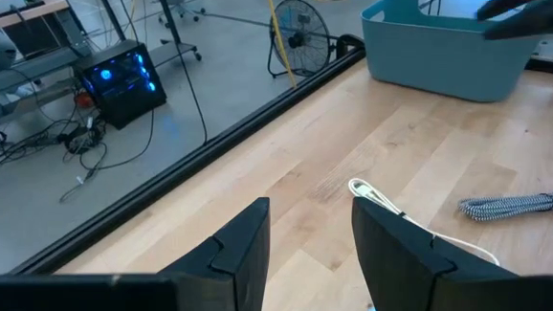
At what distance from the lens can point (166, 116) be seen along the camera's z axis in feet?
7.937

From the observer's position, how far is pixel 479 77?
1.519ft

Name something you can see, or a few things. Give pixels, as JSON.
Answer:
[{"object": "thin white cable", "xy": [364, 189]}, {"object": "grey braided cable", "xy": [526, 205]}]

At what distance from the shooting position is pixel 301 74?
2466 mm

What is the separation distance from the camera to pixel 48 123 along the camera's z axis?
2553 millimetres

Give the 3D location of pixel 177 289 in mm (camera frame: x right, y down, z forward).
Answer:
(-11, 15, 36)

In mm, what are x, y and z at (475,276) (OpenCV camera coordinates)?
(37, 22, 57)

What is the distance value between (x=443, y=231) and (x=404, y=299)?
30.7 centimetres

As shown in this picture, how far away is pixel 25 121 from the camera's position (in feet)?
8.639

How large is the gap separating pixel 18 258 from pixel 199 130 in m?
1.196

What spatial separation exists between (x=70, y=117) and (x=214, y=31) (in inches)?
80.36

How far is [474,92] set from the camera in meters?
0.484

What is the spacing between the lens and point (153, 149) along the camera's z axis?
2097 mm

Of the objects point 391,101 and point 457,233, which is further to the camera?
point 391,101

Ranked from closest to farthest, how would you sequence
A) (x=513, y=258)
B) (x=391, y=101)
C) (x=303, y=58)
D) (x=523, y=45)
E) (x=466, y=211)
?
1. (x=513, y=258)
2. (x=466, y=211)
3. (x=523, y=45)
4. (x=391, y=101)
5. (x=303, y=58)

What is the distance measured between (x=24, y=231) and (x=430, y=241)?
86.37 inches

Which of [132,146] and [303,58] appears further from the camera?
[303,58]

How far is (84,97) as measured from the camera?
2.457m
